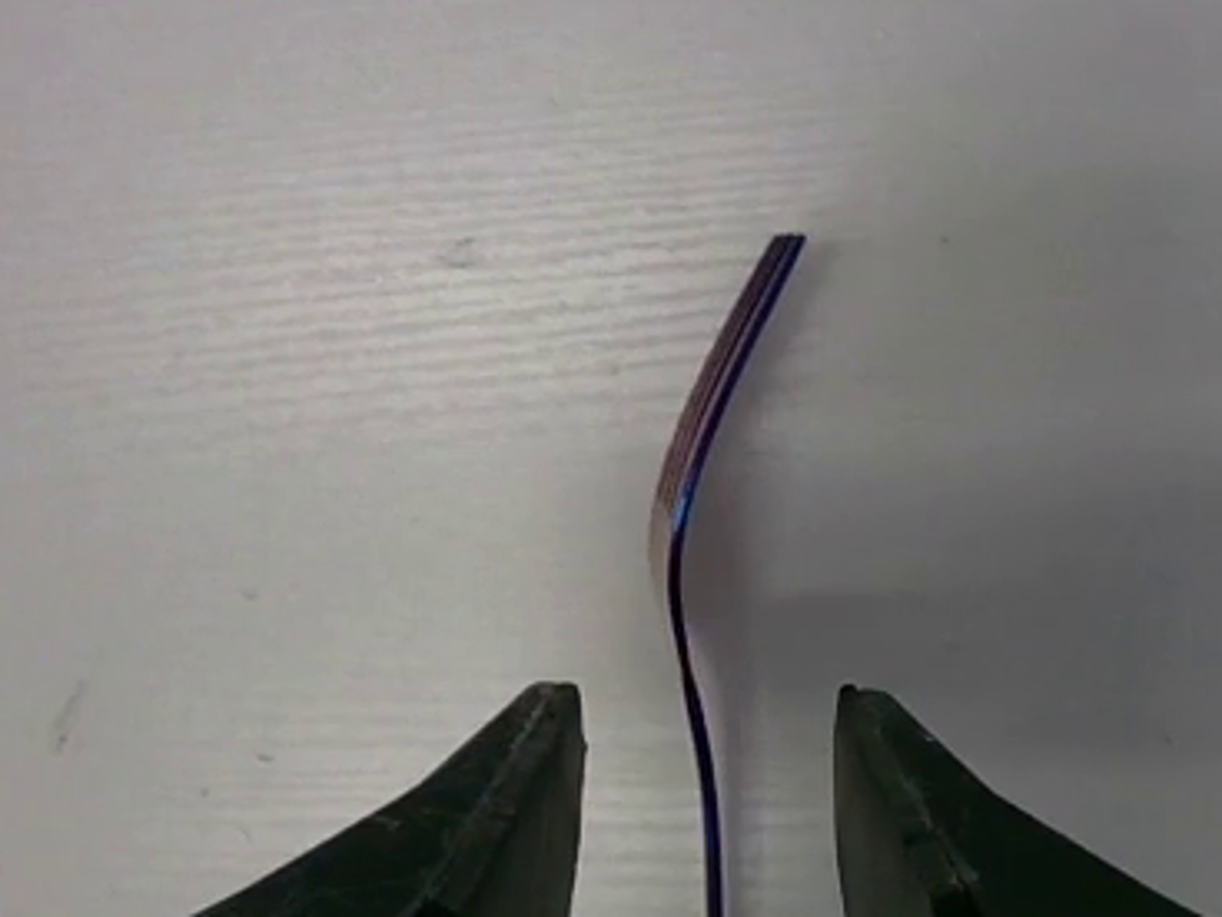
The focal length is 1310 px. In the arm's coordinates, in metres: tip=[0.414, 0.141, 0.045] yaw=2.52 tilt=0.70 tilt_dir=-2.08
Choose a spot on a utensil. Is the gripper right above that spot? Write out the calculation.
Utensil: at (672, 526)
Going straight down, the gripper lands at: (734, 627)
Gap right in the picture ≈ -0.008 m
Gap up in the picture ≈ 0.015 m
Picture right, in the arm's axes = (cos(yaw), sin(yaw)) = (cos(2.52), sin(2.52)) = (-0.813, 0.582)
Picture up, in the arm's axes = (-sin(yaw), cos(yaw)) = (-0.582, -0.813)
Move = gap right · picture right + gap up · picture up = -0.008 · (-0.813, 0.582) + 0.015 · (-0.582, -0.813) = (-0.002, -0.017) m
New position = tip + move = (0.414, 0.141) + (-0.002, -0.017) = (0.412, 0.124) m
Distance to move = √((-0.002)² + (-0.017)²) = 0.017 m
Lined up (within 0.02 m)? 0.017 < 0.02, so yes
